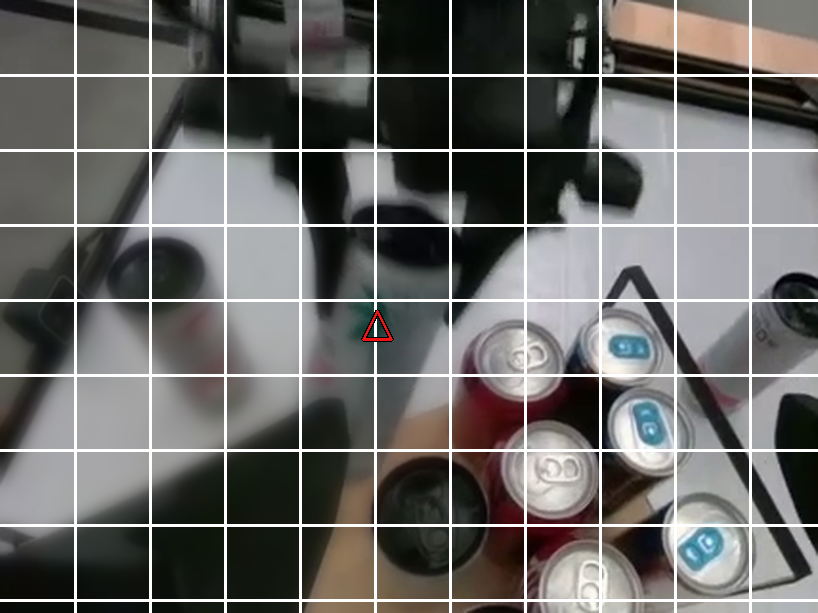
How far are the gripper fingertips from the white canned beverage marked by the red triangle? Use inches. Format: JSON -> {"answer_in": 7.1}
